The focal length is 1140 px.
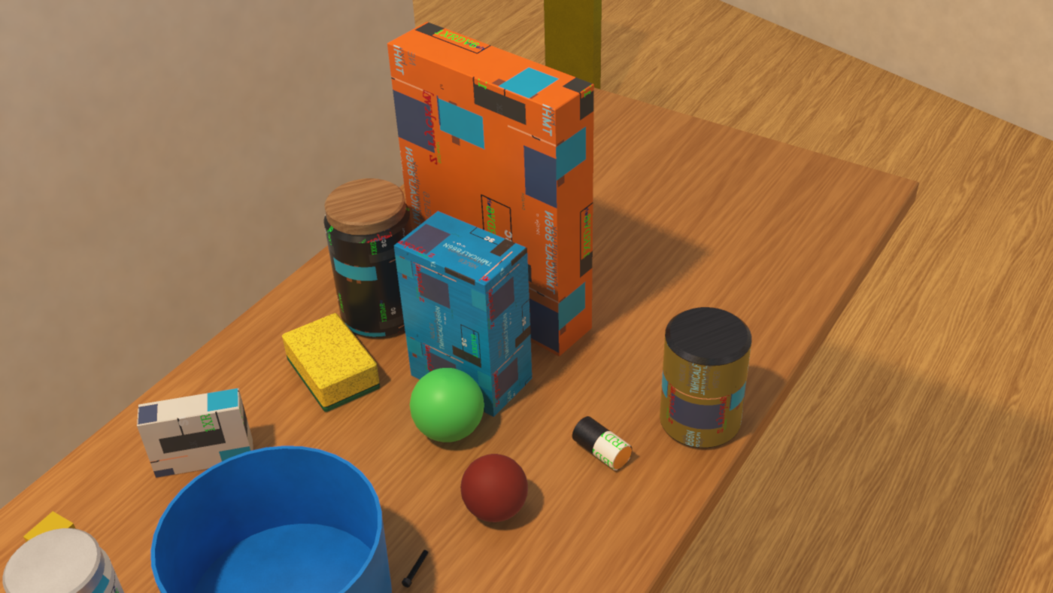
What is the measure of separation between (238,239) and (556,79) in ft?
2.140

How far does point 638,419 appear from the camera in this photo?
3.455 ft

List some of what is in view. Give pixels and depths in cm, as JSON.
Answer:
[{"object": "ball", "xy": [494, 488], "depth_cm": 93.1}, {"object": "box", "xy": [502, 162], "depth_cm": 102.0}]

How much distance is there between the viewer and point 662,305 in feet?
3.854

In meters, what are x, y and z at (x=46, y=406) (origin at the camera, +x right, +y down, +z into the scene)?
(-0.547, 0.125, 1.298)

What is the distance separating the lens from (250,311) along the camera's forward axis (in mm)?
1188

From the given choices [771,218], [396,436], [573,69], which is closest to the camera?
[396,436]

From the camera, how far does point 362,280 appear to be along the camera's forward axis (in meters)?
1.096

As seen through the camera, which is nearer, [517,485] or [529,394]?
[517,485]

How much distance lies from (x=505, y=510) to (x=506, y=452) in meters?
0.097

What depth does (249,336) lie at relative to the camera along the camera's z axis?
1.157m

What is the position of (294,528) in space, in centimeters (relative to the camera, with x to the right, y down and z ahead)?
(-19.6, 19.6, 96.3)

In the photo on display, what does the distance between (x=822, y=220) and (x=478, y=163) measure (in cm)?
44.4

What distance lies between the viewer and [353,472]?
2.932 ft

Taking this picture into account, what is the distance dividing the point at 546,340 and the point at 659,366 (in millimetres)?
113

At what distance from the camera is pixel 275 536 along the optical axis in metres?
0.958

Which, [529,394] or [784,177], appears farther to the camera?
[784,177]

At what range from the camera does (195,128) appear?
53.15 inches
